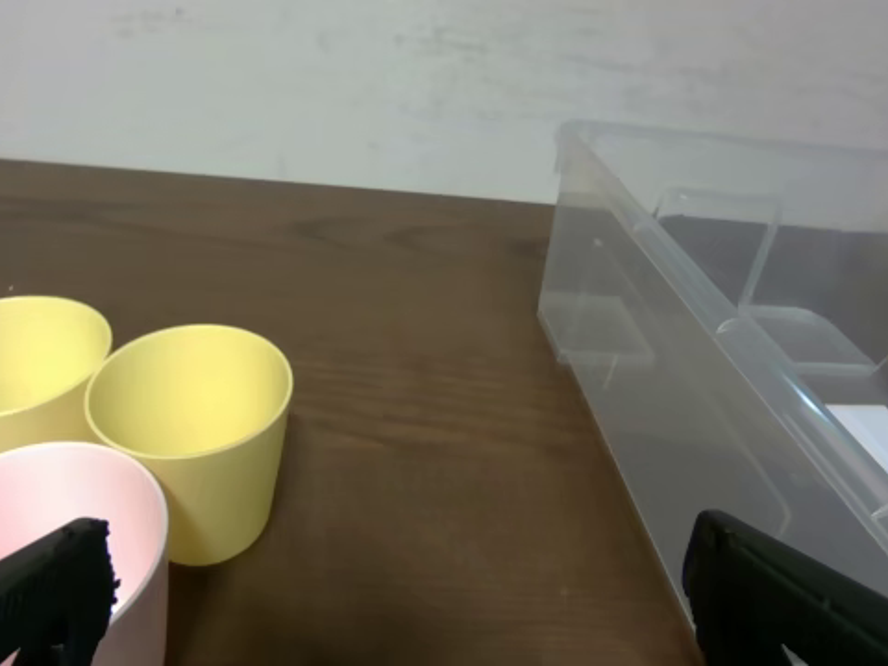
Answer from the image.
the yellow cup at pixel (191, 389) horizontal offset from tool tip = 8.9 cm to the left
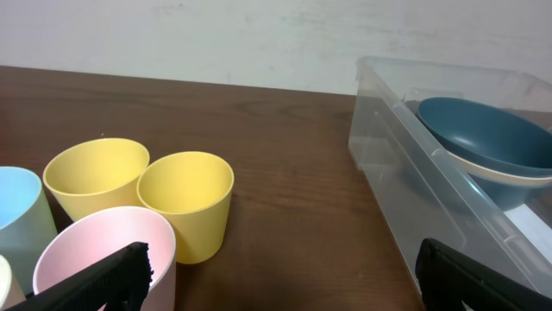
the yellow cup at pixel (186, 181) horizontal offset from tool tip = 8.9 cm to the left
